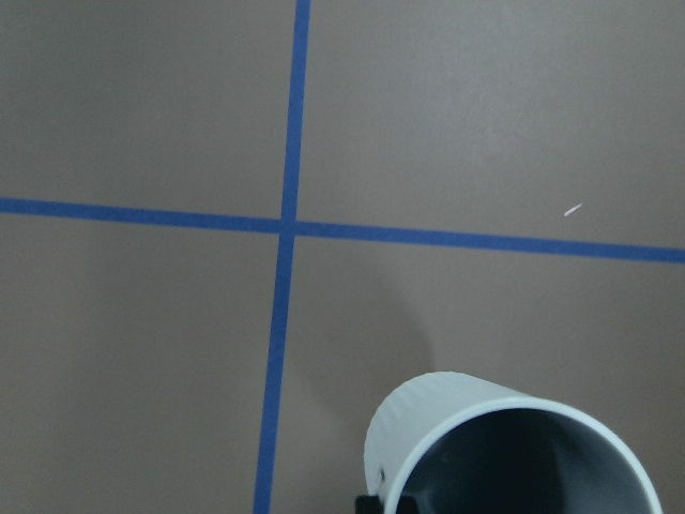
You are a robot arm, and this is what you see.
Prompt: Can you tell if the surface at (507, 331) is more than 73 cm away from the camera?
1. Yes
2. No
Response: 2.

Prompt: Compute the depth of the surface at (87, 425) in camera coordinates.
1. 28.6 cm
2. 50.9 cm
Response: 1.

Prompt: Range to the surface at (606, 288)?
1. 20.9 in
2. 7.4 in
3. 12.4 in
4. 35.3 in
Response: 3.

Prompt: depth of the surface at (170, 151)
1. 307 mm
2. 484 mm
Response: 1.

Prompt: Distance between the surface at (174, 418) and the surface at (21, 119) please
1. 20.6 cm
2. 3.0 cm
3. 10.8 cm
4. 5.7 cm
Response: 1.

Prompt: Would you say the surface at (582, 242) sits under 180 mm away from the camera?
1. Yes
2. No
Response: 2.

